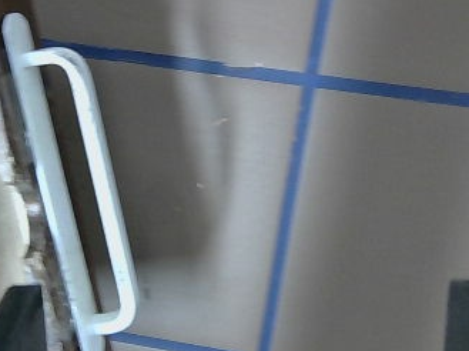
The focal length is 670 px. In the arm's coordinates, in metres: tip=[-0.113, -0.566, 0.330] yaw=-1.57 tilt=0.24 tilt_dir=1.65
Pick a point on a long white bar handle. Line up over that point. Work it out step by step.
Long white bar handle: at (91, 324)
Going straight down, the gripper lands at: (335, 83)
Offset right in the picture ≈ -0.116 m
Offset up in the picture ≈ -0.109 m
Picture right, in the arm's axes = (cos(yaw), sin(yaw)) = (cos(-1.57), sin(-1.57)) = (0.001, -1.000)
Picture up, in the arm's axes = (-sin(yaw), cos(yaw)) = (1.000, 0.001)
Move = offset right × picture right + offset up × picture up = -0.116 × (0.001, -1.000) + (-0.109) × (1.000, 0.001) = (-0.109, 0.116) m
New position = tip + move = (-0.113, -0.566) + (-0.109, 0.116) = (-0.222, -0.450) m
Distance to move = √((-0.109)² + 0.116²) = 0.159 m
Lined up already (within 0.02 m)? 0.159 ≥ 0.02, so no
